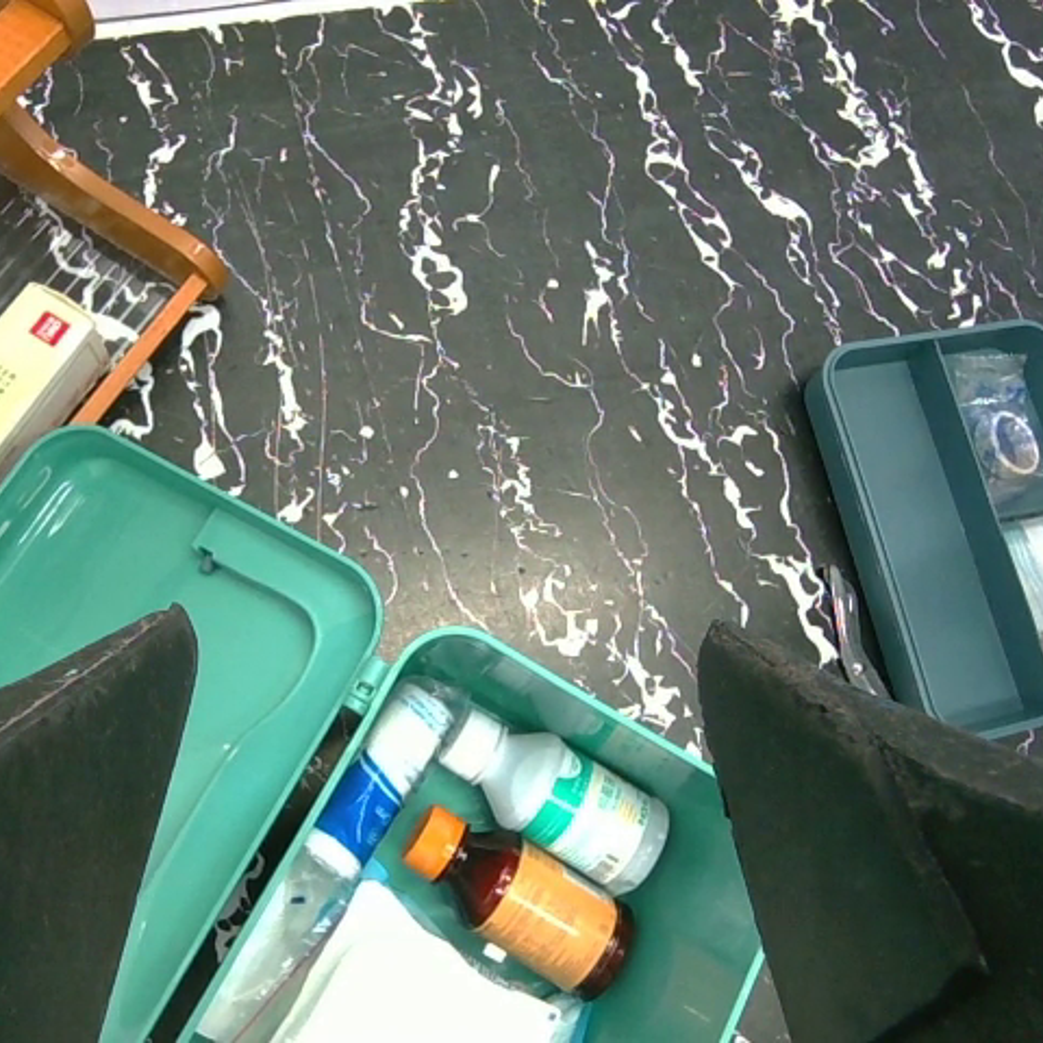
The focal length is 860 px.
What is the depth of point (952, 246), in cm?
51.9
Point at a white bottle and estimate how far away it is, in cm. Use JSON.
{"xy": [550, 794], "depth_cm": 35.9}
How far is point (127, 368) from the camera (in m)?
0.391
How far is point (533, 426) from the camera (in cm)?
44.8
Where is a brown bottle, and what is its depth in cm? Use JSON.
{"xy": [533, 907], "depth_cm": 34.7}
